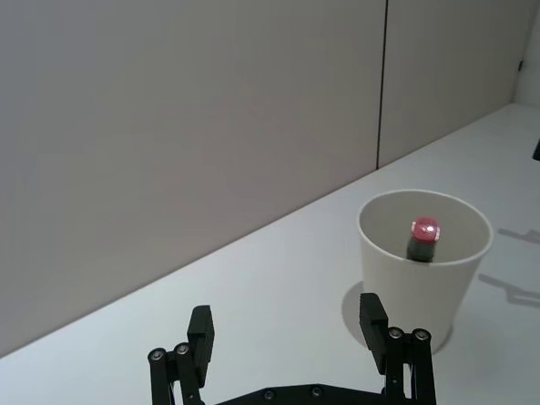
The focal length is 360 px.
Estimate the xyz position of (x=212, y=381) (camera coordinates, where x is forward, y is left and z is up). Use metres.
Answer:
(0.297, 0.047, -0.147)

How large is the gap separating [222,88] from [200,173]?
0.278 feet

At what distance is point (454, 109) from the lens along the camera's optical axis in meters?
0.60

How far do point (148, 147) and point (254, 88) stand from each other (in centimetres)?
12.0

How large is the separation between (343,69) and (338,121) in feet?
0.20

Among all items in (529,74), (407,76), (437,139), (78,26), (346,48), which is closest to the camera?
(78,26)

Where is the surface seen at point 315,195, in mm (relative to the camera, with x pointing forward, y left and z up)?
(476, -60, 9)

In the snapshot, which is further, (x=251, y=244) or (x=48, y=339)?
(x=251, y=244)

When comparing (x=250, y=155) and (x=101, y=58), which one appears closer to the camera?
(x=101, y=58)

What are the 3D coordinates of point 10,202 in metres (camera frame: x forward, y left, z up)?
(0.267, 0.194, 0.000)

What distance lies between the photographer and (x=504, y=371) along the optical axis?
280 millimetres

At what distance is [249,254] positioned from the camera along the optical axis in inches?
16.35

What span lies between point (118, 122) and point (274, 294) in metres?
0.22

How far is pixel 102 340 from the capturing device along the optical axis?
331 mm

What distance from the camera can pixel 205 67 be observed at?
318 millimetres

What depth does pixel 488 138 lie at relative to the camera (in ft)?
1.97

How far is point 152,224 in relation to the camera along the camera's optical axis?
1.135 ft

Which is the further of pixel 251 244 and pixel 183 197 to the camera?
pixel 251 244

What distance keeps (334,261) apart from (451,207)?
0.510 ft

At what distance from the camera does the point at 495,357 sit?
29.0 centimetres

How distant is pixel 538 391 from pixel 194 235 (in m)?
0.32

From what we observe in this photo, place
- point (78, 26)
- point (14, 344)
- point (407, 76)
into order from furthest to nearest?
point (407, 76), point (14, 344), point (78, 26)

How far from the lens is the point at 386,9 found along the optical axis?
42.6 cm
